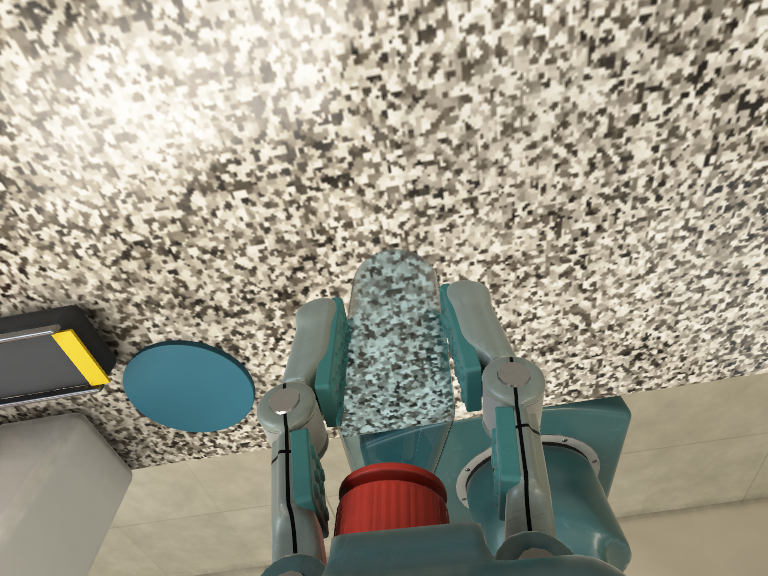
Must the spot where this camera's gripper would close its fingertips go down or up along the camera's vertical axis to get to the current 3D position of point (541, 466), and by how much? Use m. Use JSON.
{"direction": "down", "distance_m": 0.019}

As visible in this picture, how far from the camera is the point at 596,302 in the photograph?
33.6 centimetres

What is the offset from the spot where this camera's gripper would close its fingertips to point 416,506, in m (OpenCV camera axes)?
(0.003, 0.026, -0.042)

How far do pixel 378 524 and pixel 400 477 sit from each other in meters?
0.011

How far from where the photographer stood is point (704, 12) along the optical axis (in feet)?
0.755

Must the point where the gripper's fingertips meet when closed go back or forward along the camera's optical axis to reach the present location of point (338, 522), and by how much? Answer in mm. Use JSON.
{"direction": "back", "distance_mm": 39}

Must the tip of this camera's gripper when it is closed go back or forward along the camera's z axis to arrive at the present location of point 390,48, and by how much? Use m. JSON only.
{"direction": "forward", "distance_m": 0.113}

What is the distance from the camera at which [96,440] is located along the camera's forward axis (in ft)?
1.235

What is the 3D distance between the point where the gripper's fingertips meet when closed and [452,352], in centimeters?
1.6

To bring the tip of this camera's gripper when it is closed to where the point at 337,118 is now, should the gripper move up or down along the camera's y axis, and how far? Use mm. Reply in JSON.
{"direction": "up", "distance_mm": 111}

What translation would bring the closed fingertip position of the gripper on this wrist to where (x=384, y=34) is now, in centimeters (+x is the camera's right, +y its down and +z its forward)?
(-0.3, -14.6, 10.9)

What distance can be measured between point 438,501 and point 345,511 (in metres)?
0.017

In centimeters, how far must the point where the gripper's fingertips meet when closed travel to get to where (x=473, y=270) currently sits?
20.5

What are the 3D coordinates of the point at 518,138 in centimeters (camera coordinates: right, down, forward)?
(8.1, -9.0, 26.2)

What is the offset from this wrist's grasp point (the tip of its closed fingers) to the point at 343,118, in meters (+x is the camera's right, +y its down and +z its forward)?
(-0.026, -0.111, 0.132)

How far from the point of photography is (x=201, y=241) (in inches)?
11.43

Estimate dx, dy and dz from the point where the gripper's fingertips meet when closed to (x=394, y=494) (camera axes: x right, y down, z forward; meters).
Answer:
(-0.001, 0.024, -0.042)

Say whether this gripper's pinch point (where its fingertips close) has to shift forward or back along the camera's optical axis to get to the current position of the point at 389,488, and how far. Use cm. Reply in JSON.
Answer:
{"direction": "back", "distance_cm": 4.0}

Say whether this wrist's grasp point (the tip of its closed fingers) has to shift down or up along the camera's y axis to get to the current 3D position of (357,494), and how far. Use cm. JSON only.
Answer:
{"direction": "down", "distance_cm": 2.5}
